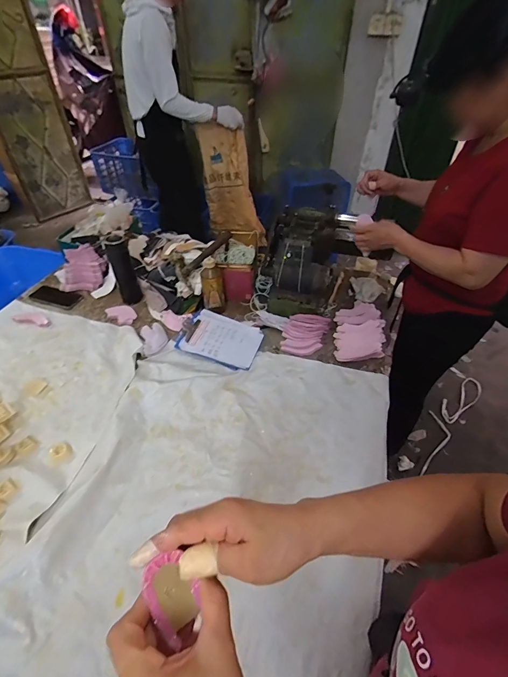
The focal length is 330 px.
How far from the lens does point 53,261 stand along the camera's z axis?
5.091 ft

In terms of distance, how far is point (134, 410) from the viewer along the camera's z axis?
795 mm

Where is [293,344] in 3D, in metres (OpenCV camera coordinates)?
(0.113, 0.018, 0.965)

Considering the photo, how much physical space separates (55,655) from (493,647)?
24.44 inches

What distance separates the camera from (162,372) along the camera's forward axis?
0.88 meters

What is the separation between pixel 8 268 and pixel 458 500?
183.2 cm

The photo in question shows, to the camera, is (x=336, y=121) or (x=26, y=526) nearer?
(x=26, y=526)

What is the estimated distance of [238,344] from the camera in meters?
0.96

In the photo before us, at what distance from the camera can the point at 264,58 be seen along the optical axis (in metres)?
2.05

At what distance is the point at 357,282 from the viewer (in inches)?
45.44

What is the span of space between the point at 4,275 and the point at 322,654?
1.76 metres

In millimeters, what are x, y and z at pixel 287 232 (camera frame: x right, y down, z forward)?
(103, -324, 1025)

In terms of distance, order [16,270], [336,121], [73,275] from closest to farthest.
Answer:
[73,275], [16,270], [336,121]

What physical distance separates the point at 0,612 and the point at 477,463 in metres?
1.62

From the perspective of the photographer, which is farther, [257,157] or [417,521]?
[257,157]

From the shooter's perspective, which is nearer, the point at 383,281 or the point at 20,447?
the point at 20,447

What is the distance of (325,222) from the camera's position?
3.198ft

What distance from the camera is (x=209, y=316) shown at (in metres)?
1.03

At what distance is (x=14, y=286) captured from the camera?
1552mm

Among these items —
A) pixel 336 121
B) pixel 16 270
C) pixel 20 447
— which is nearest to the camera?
pixel 20 447

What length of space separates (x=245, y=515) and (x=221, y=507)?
0.83 inches

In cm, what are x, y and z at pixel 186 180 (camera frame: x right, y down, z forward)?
(-41.2, -96.7, 204.2)

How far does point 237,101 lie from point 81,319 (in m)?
1.94
